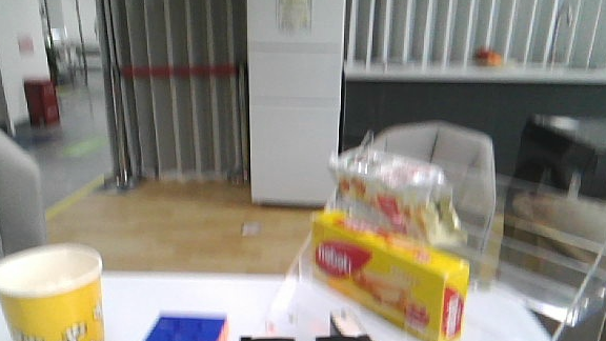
Q: Were the popcorn cup exchanged with an item placed at the very middle of the picture, in which direction, right or left, would the item be carried?
A: Left.
Q: In which direction, left or right, would the popcorn cup travel across the frame if it were brought toward the middle?
A: Right.
